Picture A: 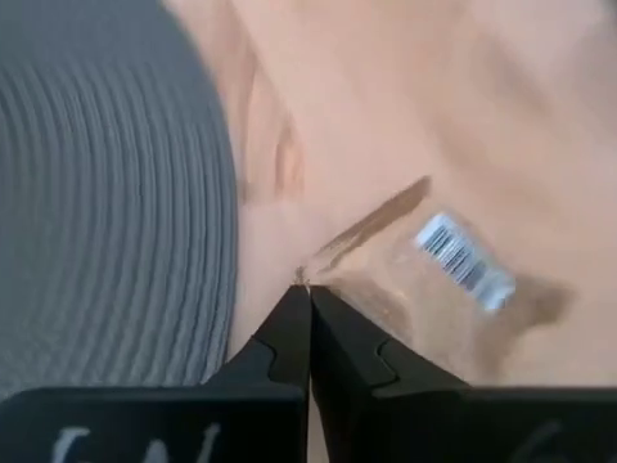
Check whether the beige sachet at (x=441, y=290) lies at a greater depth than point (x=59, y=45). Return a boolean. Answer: False
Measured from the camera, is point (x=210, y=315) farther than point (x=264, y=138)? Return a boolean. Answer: False
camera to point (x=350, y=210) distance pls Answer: Point (x=350, y=210) lies at roughly 13.9 centimetres from the camera.
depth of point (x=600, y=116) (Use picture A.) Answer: Point (x=600, y=116) has a depth from the camera of 16.1 centimetres.
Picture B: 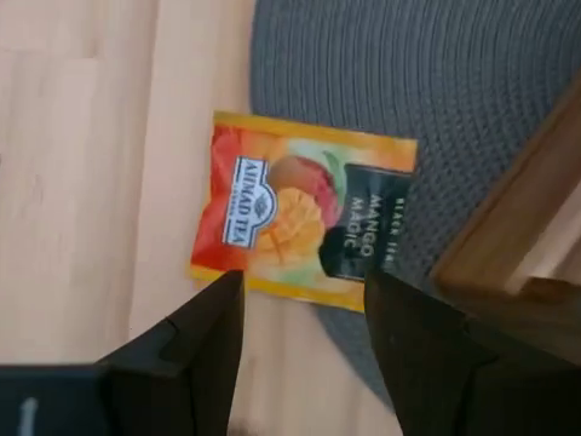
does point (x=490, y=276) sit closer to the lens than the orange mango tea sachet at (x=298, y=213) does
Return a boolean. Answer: True
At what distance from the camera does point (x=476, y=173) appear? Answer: Point (x=476, y=173) appears at a camera distance of 16.2 centimetres.
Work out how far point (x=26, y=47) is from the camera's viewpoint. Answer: The range from the camera to point (x=26, y=47) is 14.9 centimetres.
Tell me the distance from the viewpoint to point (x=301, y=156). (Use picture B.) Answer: In camera coordinates, point (x=301, y=156) has a depth of 14.7 centimetres.
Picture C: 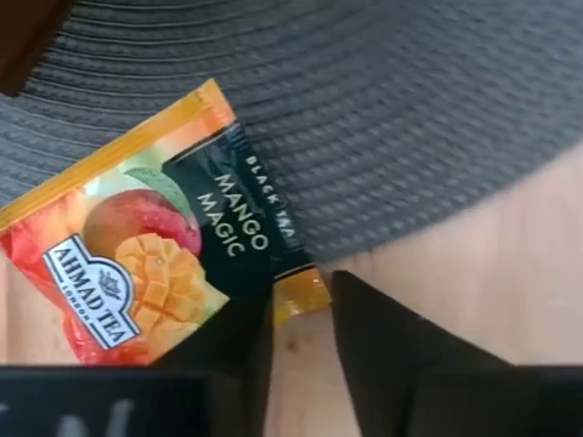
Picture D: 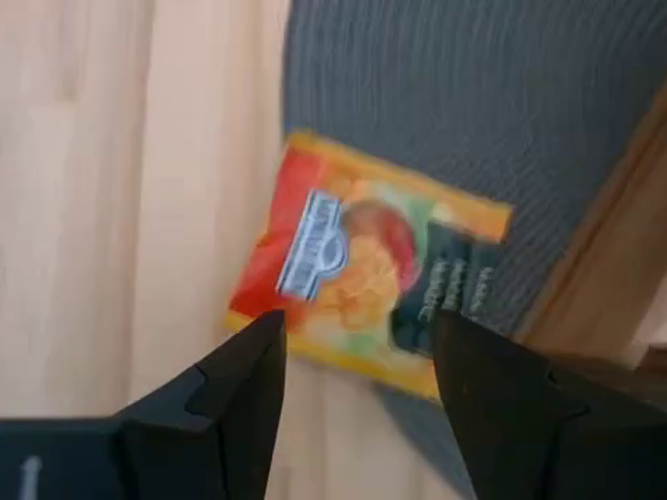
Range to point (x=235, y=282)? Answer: The distance from the camera to point (x=235, y=282) is 13.9 centimetres.
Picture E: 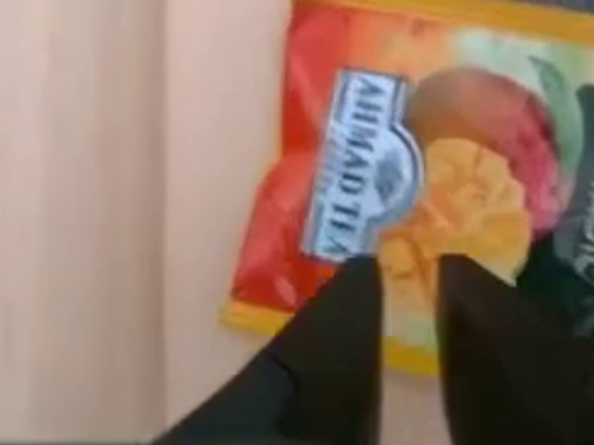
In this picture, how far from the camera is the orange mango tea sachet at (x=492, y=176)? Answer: The estimated depth of the orange mango tea sachet at (x=492, y=176) from the camera is 13.0 centimetres.
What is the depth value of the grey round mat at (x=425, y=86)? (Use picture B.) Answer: The depth of the grey round mat at (x=425, y=86) is 16.3 centimetres.
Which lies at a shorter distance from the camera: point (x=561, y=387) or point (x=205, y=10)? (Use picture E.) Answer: Between point (x=205, y=10) and point (x=561, y=387), the nearer to the camera turns out to be point (x=561, y=387).
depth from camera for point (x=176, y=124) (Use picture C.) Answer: Along the camera's viewing axis, point (x=176, y=124) is 10.2 centimetres out.
